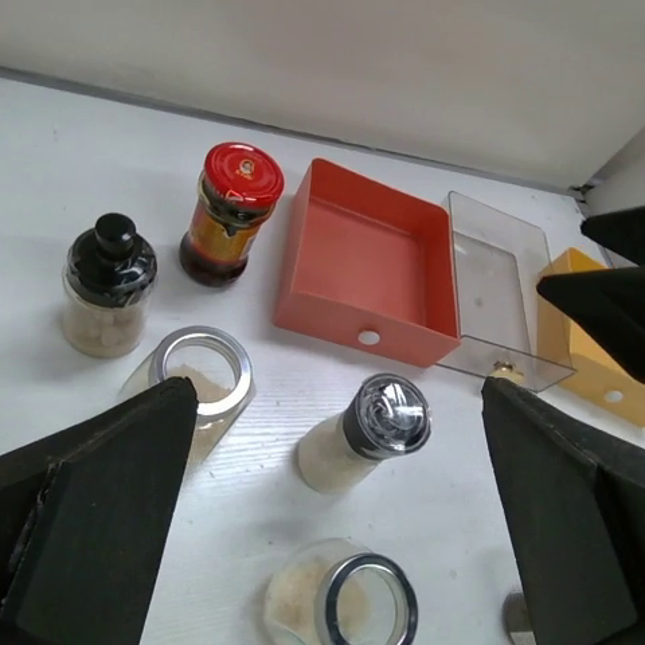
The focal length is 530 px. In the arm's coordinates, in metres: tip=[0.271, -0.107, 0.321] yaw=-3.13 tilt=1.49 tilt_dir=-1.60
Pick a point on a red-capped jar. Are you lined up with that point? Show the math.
Red-capped jar: pixel (239, 188)
Going straight down, the gripper lands at: (170, 566)
Offset right in the image ≈ -0.015 m (measured parallel to the ground, though from here the point appears right of the landing spot)
Offset up in the image ≈ 0.248 m
Image right, in the arm's axes = (cos(yaw), sin(yaw)) = (cos(-3.13), sin(-3.13)) = (-1.000, -0.012)
Image up, in the arm's axes = (-sin(yaw), cos(yaw)) = (0.012, -1.000)
Move = offset right · image right + offset up · image up = -0.015 · (-1.000, -0.012) + 0.248 · (0.012, -1.000) = (0.018, -0.248) m
New position = tip + move = (0.271, -0.107) + (0.018, -0.248) = (0.289, -0.355) m
Length of the move = √(0.018² + (-0.248)²) = 0.249 m
Lined up (within 0.02 m)? 0.249 ≥ 0.02, so no
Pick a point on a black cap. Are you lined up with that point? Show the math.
Black cap: pixel (110, 269)
Going straight down, the gripper lands at: (170, 566)
Offset right in the image ≈ -0.087 m
Offset up in the image ≈ 0.163 m
Image right, in the arm's axes = (cos(yaw), sin(yaw)) = (cos(-3.13), sin(-3.13)) = (-1.000, -0.012)
Image up, in the arm's axes = (-sin(yaw), cos(yaw)) = (0.012, -1.000)
Move = offset right · image right + offset up · image up = -0.087 · (-1.000, -0.012) + 0.163 · (0.012, -1.000) = (0.089, -0.162) m
New position = tip + move = (0.271, -0.107) + (0.089, -0.162) = (0.360, -0.269) m
Length of the move = √(0.089² + (-0.162)²) = 0.185 m
Lined up (within 0.02 m)? 0.185 ≥ 0.02, so no
